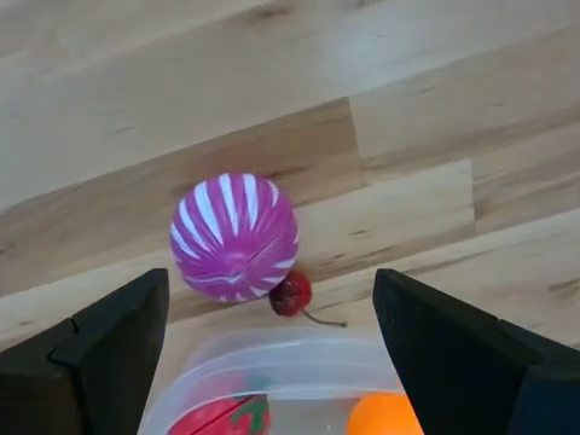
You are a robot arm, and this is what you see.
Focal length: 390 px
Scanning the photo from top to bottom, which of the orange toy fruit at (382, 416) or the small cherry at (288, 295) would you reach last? the orange toy fruit
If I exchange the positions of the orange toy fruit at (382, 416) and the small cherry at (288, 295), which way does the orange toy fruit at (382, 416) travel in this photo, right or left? left
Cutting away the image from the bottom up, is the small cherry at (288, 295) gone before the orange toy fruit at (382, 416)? no
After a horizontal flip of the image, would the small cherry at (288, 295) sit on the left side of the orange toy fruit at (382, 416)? no
